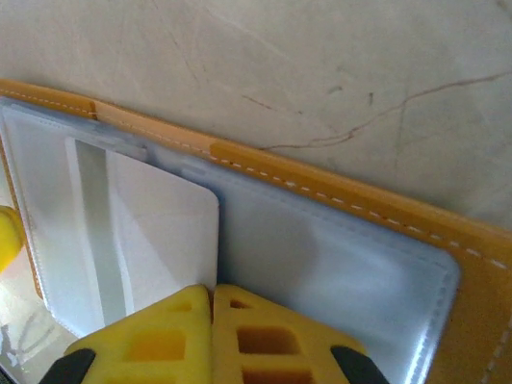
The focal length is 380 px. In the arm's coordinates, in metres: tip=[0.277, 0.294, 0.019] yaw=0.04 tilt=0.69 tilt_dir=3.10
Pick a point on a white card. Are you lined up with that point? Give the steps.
White card: pixel (157, 241)
Going straight down, the gripper lands at: (231, 289)
Offset right in the picture ≈ -0.016 m
Offset up in the picture ≈ 0.014 m
Picture right, in the arm's axes = (cos(yaw), sin(yaw)) = (cos(0.04), sin(0.04)) = (0.999, 0.040)
Picture up, in the arm's axes = (-sin(yaw), cos(yaw)) = (-0.040, 0.999)
Move = offset right * picture right + offset up * picture up = -0.016 * (0.999, 0.040) + 0.014 * (-0.040, 0.999) = (-0.017, 0.013) m
Target = tip + move = (0.277, 0.294) + (-0.017, 0.013) = (0.260, 0.307) m
Length of the move = sqrt((-0.017)^2 + 0.013^2) = 0.021 m
Lined up (within 0.02 m)? 0.021 >= 0.02, so no
